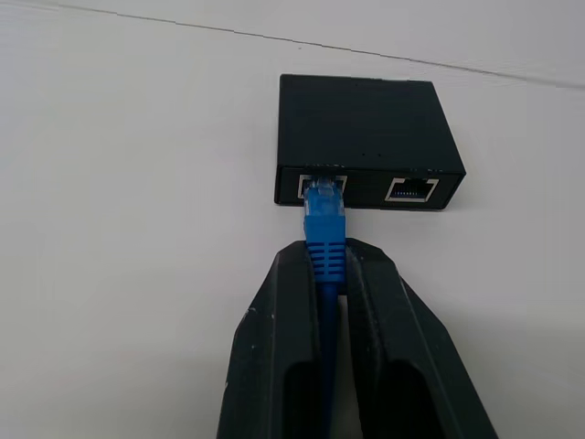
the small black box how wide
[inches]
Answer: 2.1 inches.
